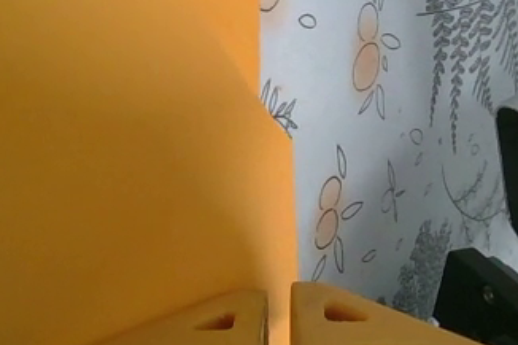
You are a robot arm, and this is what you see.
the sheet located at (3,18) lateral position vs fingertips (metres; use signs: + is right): -0.03
